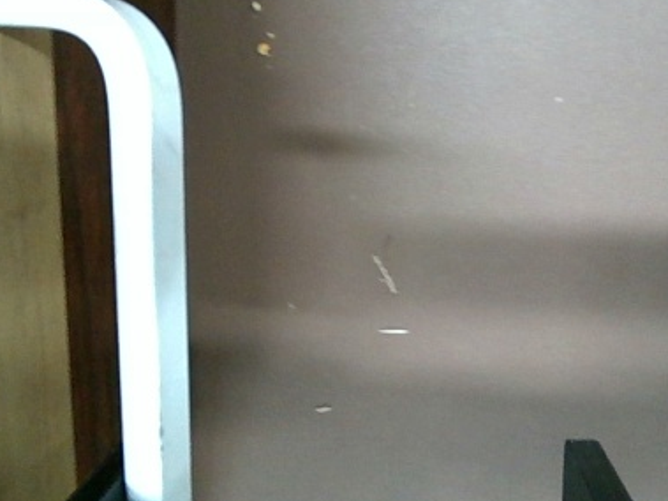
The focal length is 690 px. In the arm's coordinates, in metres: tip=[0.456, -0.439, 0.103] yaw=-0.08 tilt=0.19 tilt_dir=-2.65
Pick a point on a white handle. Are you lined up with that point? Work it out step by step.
White handle: at (133, 55)
Going straight down, the gripper lands at: (428, 296)
Gap right in the picture ≈ -0.029 m
Gap up in the picture ≈ 0.094 m
Picture right, in the arm's axes = (cos(yaw), sin(yaw)) = (cos(-0.08), sin(-0.08)) = (0.997, -0.080)
Picture up, in the arm's axes = (-sin(yaw), cos(yaw)) = (0.080, 0.997)
Move = gap right × picture right + gap up × picture up = -0.029 × (0.997, -0.080) + 0.094 × (0.080, 0.997) = (-0.021, 0.096) m
Target = tip + move = (0.456, -0.439) + (-0.021, 0.096) = (0.435, -0.343) m
Distance to move = √((-0.021)² + 0.096²) = 0.098 m
Lined up (within 0.02 m)? 0.098 ≥ 0.02, so no
